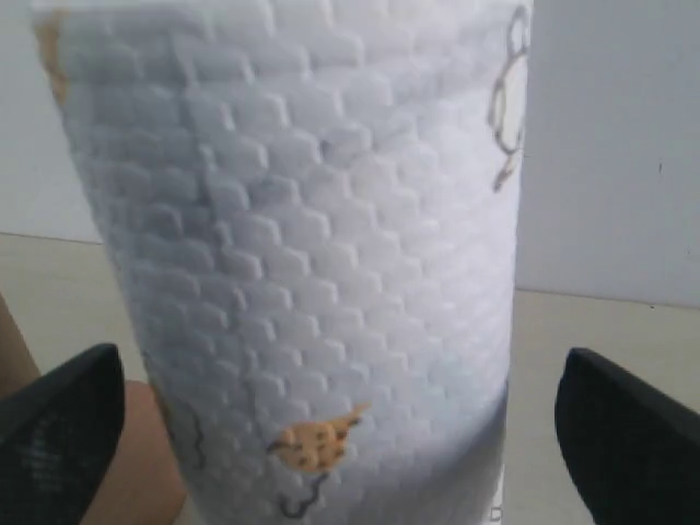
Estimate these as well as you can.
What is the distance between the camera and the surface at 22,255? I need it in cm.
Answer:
The surface at 22,255 sits about 53.0 cm away.
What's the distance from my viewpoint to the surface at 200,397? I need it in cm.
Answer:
9.2 cm or so.
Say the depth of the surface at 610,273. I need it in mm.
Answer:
Approximately 364 mm.
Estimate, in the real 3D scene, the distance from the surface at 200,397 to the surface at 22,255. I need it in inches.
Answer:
I'd say 20.8 in.
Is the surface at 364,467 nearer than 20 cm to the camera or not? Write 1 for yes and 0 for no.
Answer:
1
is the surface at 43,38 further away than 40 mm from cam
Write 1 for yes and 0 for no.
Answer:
1
